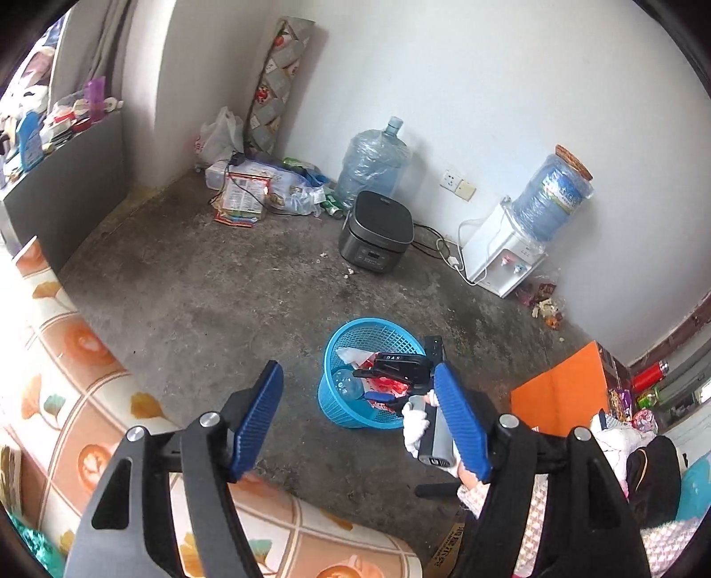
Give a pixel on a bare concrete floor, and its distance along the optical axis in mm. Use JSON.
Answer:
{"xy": [213, 285], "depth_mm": 774}

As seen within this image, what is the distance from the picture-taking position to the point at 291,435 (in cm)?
61.7

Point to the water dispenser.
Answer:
(500, 260)

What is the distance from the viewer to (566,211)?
35.01 inches

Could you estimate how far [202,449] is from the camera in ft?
0.204

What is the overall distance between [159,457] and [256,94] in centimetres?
136.9

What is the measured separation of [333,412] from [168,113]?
119.6 centimetres

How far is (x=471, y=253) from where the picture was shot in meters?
1.324

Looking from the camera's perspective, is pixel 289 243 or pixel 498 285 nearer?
pixel 289 243

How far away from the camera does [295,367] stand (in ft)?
2.392

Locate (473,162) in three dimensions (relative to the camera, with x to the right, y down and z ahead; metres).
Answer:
(0.571, -0.660, 1.119)

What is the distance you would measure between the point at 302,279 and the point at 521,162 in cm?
115.9

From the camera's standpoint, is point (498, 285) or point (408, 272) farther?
point (498, 285)

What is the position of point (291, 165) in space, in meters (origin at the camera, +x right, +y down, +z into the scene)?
(-0.322, -0.681, 1.250)

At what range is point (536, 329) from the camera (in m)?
1.323

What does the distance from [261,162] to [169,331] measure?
0.874 metres

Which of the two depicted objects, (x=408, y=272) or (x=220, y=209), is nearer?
(x=220, y=209)

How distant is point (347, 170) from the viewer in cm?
110.6

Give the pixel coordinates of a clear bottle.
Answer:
(347, 383)

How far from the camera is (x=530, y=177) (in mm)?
1065
